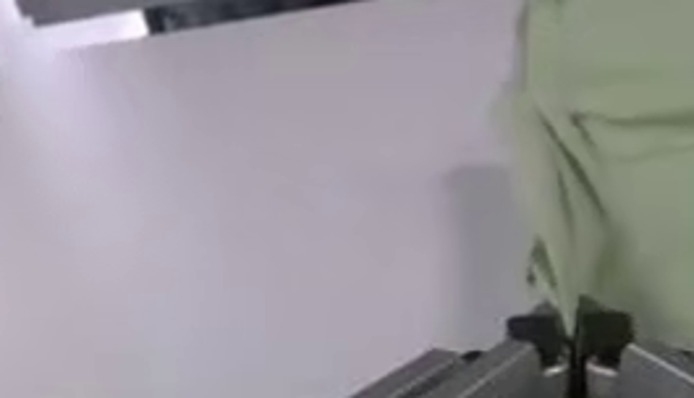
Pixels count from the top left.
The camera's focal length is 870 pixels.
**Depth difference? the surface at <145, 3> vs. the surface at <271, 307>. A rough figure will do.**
roughly 77 cm

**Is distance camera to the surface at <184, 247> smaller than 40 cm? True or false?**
true

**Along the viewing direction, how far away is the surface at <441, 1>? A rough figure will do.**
roughly 48 cm

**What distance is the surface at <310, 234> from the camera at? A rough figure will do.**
roughly 31 cm

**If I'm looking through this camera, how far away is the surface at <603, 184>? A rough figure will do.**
roughly 29 cm

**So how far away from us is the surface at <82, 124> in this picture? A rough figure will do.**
roughly 45 cm

